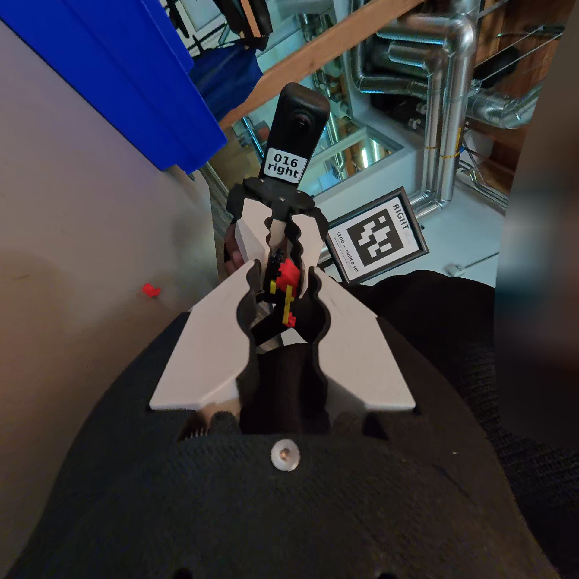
- Need to know if the surface at column 446, row 420 is further from the camera than the lego sub-assembly at pixel column 283, row 289.
A) Yes
B) No
- B) No
- How far is the surface at column 438, row 144 from me, looking through this camera?
A) 1.3m
B) 0.6m
C) 2.5m
- C) 2.5m
- How far into the scene is the surface at column 471, row 151, counting from the camera?
A) 1.3m
B) 5.4m
C) 2.6m
- C) 2.6m
- Please tell me whether the surface at column 51, row 401 or the surface at column 89, row 330 is farther from the camera.
A) the surface at column 51, row 401
B) the surface at column 89, row 330
- B) the surface at column 89, row 330
- Camera distance of the surface at column 346, row 146?
A) 3.7m
B) 0.8m
C) 1.7m
- A) 3.7m
- How far is the surface at column 485, row 206 from where the picture was taken?
A) 2.7m
B) 4.7m
C) 1.6m
D) 0.9m
- A) 2.7m
- What's the 3D distance the surface at column 485, row 206 to the surface at column 471, row 151?
A) 1.4m
B) 0.9m
C) 0.6m
D) 0.4m
- C) 0.6m
- Length of the straight line joining the surface at column 446, row 420 and the lego sub-assembly at pixel column 283, row 289? Round it.
- 0.1m
